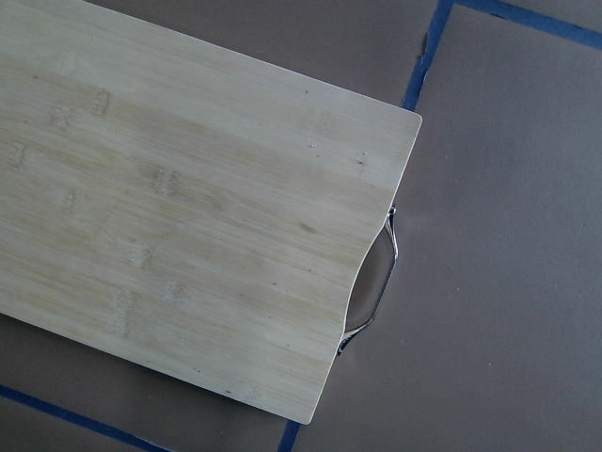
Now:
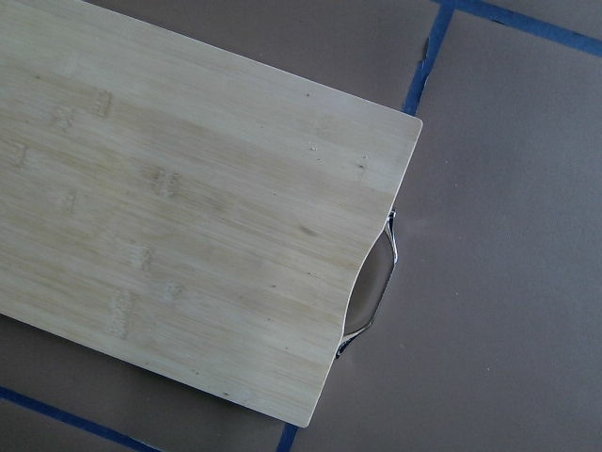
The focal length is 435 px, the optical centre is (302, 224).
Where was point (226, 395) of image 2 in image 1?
[228, 392]
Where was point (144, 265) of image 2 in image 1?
[144, 263]
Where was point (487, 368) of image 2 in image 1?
[489, 364]
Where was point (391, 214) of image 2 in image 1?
[391, 210]
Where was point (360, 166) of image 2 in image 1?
[360, 162]
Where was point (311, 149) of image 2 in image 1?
[311, 146]
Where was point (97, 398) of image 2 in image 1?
[99, 397]
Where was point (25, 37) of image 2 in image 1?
[23, 36]
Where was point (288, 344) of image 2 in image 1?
[289, 341]
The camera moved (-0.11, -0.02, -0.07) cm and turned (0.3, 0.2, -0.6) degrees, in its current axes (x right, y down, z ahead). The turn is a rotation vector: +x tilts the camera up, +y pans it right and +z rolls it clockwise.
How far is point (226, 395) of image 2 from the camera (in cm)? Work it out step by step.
In image 1: (228, 392)
Lens distortion: small
Without the rotation = (228, 392) rotated by (-0.3, -0.2, 0.6) degrees = (225, 394)
Shift in x = 225 - 226 = -1 px, too small to triangulate
Depth ≈ 32.6 cm
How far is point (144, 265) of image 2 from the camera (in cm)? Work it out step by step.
In image 1: (144, 263)
Lens distortion: small
Without the rotation = (144, 263) rotated by (-0.3, -0.2, 0.6) degrees = (142, 264)
Shift in x = 142 - 144 = -2 px, too small to triangulate
Depth ≈ 31.9 cm
